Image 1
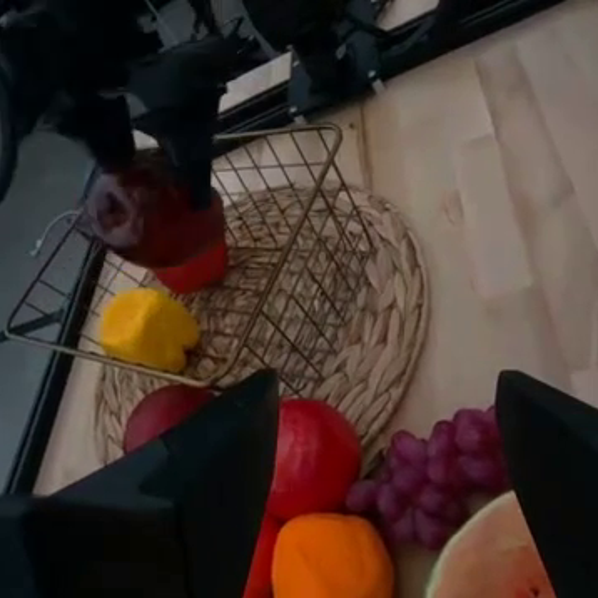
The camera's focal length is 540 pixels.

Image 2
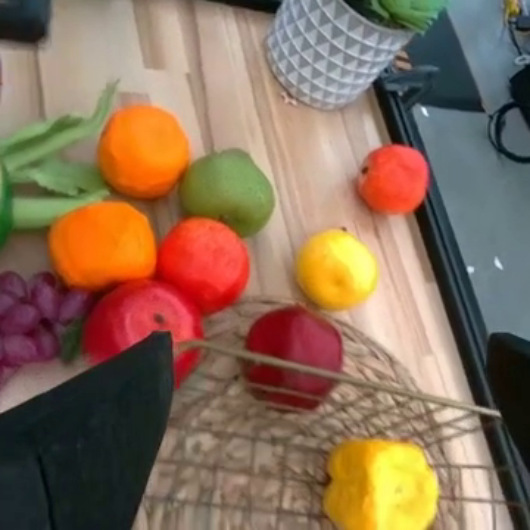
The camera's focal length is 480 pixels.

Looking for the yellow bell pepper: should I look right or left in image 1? left
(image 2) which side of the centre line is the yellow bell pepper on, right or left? right
